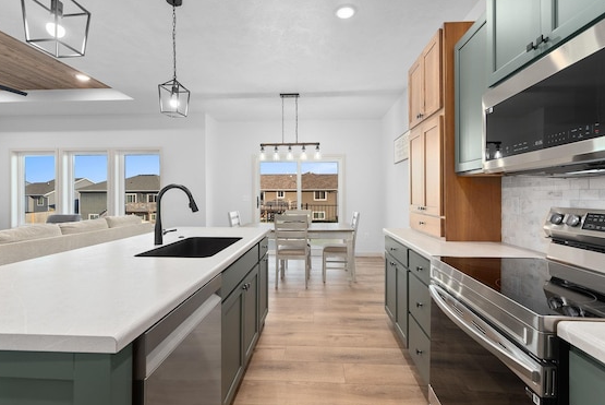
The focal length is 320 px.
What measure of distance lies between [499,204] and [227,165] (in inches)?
198

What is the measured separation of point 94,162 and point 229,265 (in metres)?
5.74

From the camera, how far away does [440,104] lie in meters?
2.20

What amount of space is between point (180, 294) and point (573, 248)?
1609 millimetres

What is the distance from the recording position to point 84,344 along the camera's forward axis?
68 centimetres

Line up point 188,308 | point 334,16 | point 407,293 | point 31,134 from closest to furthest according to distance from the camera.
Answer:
point 188,308 < point 407,293 < point 334,16 < point 31,134

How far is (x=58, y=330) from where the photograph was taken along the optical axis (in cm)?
71

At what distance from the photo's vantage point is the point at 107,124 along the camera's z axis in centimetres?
571

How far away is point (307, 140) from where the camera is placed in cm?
622

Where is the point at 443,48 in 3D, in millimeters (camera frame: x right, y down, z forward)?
(970, -1063, 2191)

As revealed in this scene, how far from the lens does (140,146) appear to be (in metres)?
5.70

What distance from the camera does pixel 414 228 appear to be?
282 cm

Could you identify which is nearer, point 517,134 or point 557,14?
point 557,14

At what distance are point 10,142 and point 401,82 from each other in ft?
22.9

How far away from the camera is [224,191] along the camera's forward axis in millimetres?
6267

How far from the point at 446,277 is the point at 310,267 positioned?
3.57 metres

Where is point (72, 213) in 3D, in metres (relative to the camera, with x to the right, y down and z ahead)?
(-4.43, 0.21, 6.03)

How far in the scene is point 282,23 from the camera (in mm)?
2722

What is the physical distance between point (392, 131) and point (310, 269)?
258cm

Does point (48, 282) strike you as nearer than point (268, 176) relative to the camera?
Yes

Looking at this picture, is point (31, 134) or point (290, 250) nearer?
point (290, 250)

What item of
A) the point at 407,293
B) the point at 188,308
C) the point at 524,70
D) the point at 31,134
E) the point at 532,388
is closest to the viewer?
the point at 532,388

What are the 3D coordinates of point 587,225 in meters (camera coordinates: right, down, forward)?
(1.18, 0.09, 1.33)
